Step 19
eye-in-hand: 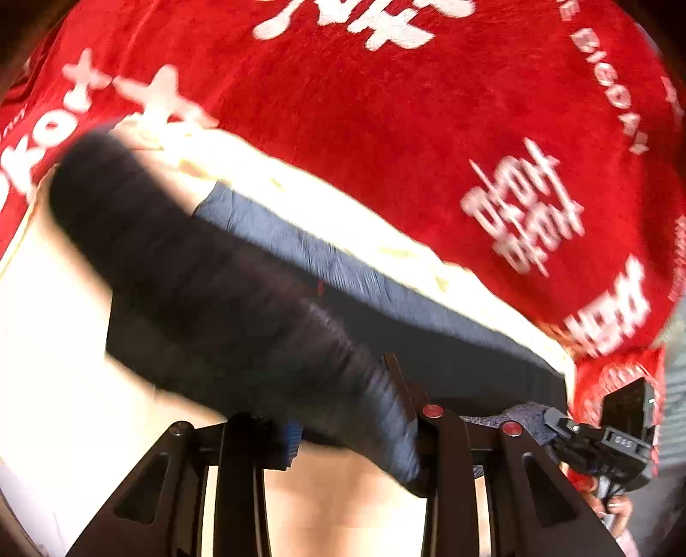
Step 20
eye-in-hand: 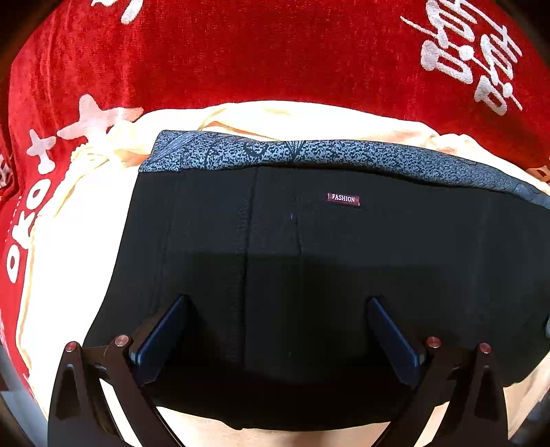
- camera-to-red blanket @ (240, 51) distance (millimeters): 127
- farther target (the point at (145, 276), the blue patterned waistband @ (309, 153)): blue patterned waistband @ (309, 153)
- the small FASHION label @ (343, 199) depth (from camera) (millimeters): 134
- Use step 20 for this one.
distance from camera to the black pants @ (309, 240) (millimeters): 125
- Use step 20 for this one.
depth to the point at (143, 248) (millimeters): 124
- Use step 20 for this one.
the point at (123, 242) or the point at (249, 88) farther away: point at (249, 88)
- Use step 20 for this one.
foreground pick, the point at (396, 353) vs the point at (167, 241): point at (396, 353)
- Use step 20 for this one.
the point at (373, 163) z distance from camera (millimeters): 140
